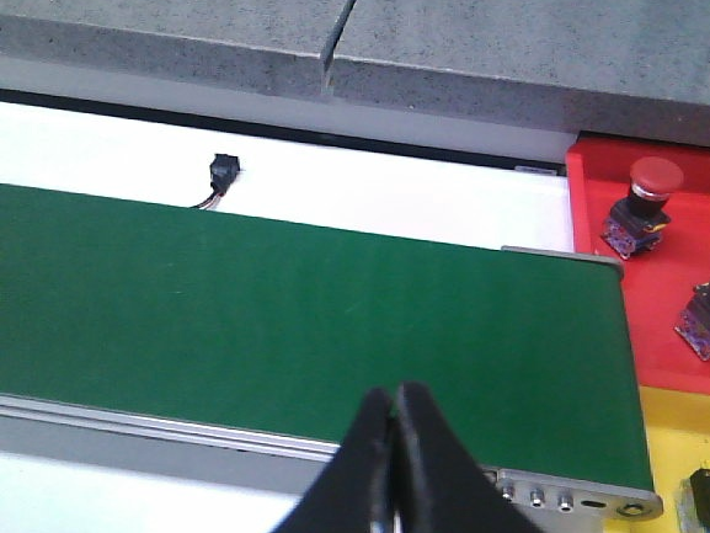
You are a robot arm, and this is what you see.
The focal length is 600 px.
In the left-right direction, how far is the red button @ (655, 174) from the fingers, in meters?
0.186 to the right
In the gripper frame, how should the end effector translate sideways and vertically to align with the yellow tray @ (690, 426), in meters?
0.186 to the right / 0.159 down
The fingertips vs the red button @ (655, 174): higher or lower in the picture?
lower
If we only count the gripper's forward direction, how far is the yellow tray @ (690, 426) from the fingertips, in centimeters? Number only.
23.1
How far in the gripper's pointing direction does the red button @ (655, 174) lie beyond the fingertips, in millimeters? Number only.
340
